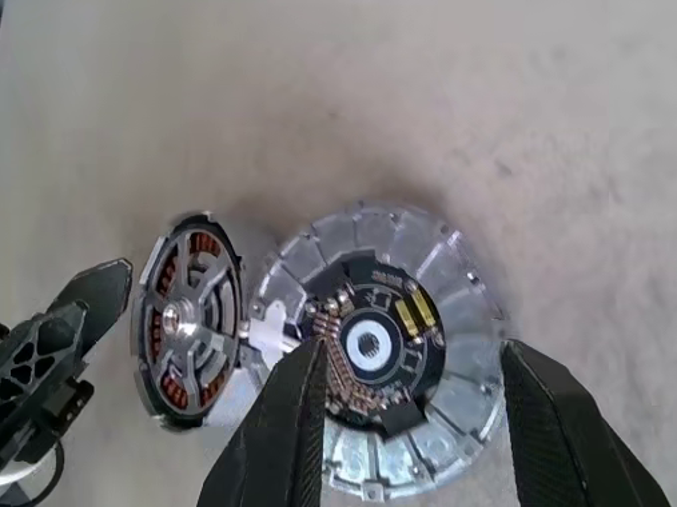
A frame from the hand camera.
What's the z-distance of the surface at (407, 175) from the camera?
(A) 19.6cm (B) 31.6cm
A
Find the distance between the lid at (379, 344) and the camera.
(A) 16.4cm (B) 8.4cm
A
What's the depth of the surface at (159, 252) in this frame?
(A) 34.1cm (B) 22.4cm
B
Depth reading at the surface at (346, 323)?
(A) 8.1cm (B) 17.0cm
B
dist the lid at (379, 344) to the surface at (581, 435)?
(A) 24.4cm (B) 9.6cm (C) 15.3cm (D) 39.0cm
B
